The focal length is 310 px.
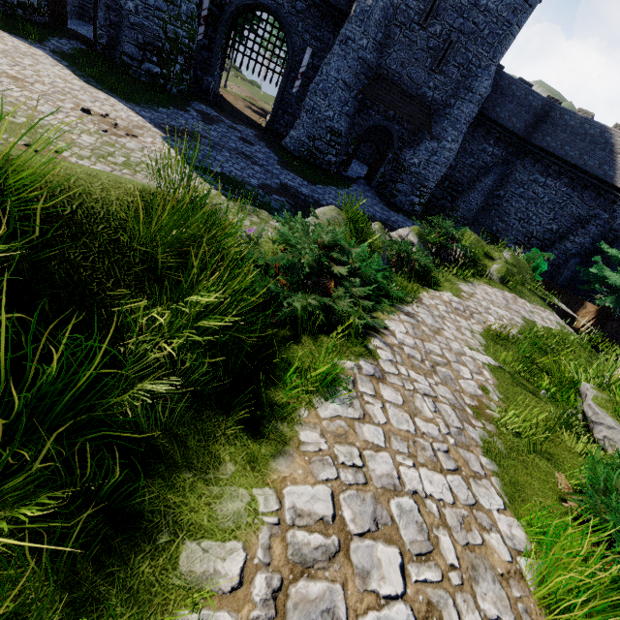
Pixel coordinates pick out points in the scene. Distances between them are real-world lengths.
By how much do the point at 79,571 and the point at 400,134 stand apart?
2674 centimetres

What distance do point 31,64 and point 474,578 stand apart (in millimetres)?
20491

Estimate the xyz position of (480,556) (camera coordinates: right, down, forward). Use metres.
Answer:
(1.37, 1.97, 2.48)

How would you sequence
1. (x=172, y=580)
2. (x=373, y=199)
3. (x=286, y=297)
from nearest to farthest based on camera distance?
1. (x=172, y=580)
2. (x=286, y=297)
3. (x=373, y=199)

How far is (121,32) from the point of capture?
720 inches

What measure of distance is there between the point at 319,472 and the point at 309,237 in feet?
10.9

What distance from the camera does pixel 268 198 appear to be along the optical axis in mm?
13461

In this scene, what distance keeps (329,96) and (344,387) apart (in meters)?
22.6

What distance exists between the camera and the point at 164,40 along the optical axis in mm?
18234

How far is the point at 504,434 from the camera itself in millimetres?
4414

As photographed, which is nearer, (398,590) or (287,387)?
(398,590)

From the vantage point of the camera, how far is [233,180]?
13.0m

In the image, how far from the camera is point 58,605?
4.69 feet

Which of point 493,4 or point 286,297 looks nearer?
point 286,297

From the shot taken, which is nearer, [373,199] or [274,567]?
[274,567]

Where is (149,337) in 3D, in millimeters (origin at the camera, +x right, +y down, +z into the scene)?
(-1211, 209, 2342)

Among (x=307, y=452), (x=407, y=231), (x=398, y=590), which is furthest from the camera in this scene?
(x=407, y=231)

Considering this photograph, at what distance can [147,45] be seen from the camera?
18344 mm

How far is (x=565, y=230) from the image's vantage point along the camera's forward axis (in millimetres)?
22984

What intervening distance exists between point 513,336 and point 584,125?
23.2m

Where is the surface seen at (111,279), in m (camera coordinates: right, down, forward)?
(-1.60, -0.25, 2.51)

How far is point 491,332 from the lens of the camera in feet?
25.7

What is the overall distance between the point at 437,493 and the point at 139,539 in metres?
2.36
